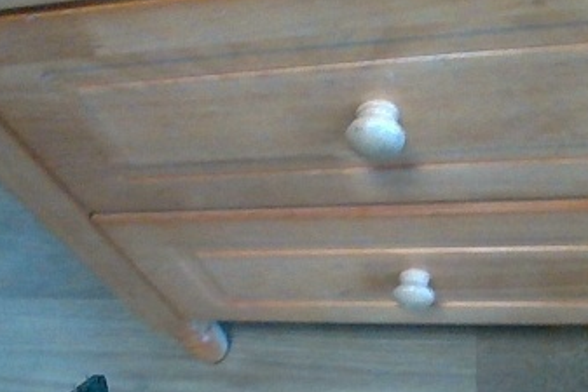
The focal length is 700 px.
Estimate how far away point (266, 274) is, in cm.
45.1
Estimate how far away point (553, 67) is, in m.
0.266
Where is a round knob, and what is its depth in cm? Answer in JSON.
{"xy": [377, 135], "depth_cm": 28.6}
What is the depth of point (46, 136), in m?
0.346
